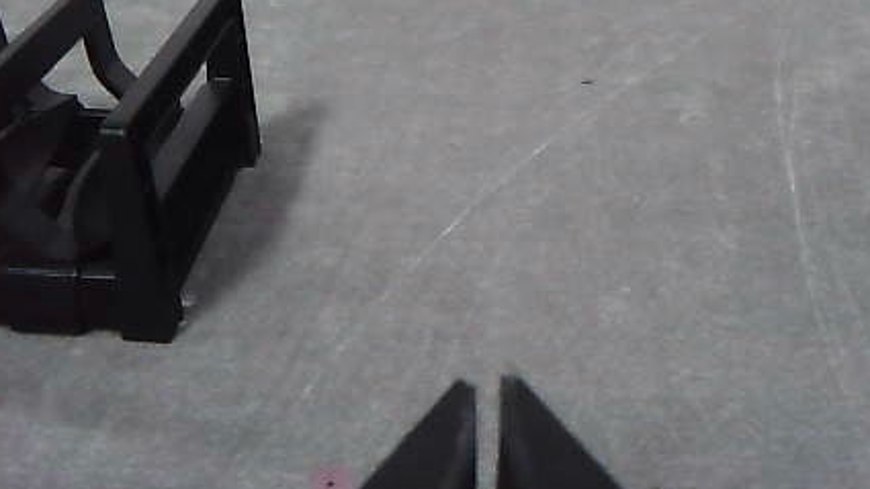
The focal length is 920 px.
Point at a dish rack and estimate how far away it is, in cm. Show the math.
Location: (39, 162)
Opposite edges: (36, 17), (36, 332)
Apparent span = 332 - 17 = 315 px
Physical span ~ 10.5 cm
Distance = focal length * physical span / apparent span = 920 * 10.5 / 315 = 30.7 cm
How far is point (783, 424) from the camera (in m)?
0.272
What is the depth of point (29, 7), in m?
0.509
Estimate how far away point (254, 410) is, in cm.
27.2
